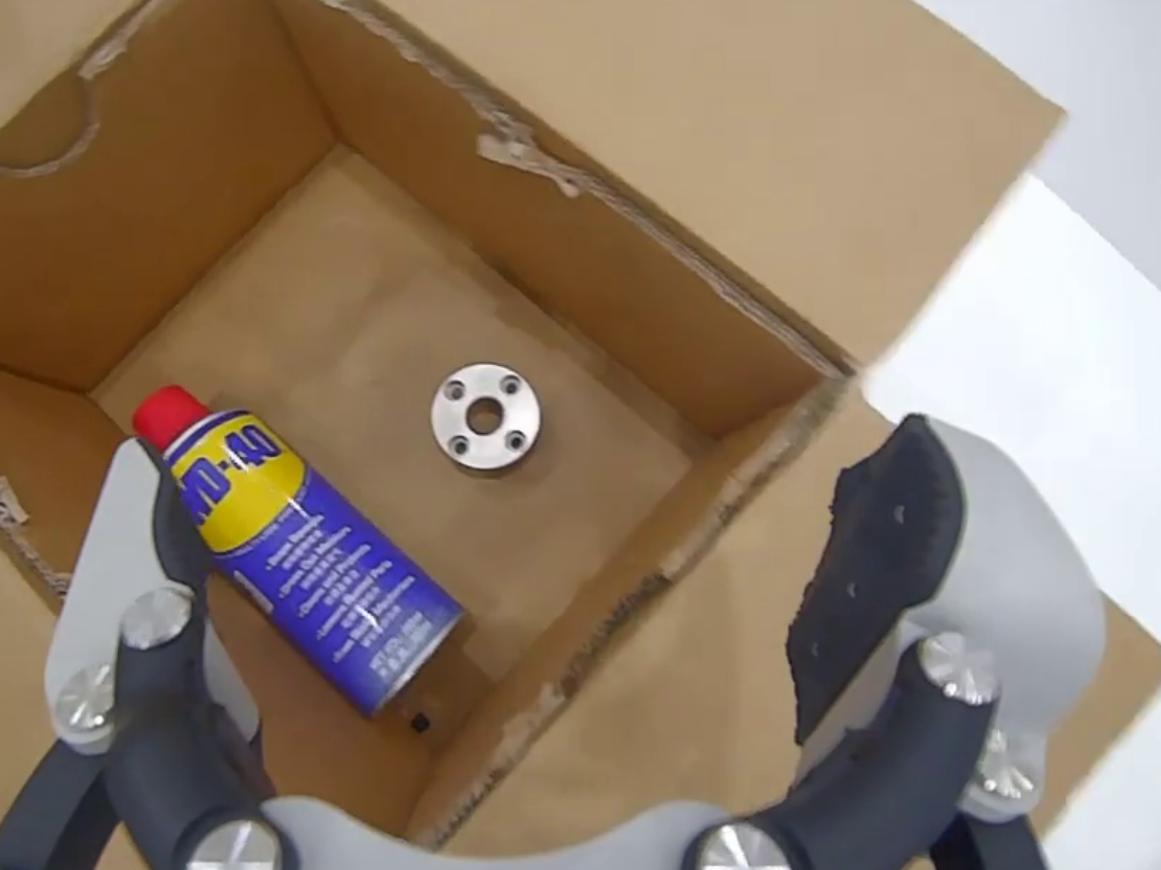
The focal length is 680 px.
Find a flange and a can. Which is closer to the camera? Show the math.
Flange: at (487, 415), depth ≈ 37.2 cm
Can: at (300, 549), depth ≈ 31.1 cm
Depths: 31.1 < 37.2
Closer to the camera: can
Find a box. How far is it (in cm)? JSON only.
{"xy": [344, 325], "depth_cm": 39.7}
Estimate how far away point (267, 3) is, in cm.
30.9
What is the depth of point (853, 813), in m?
0.061
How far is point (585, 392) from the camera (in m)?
0.379
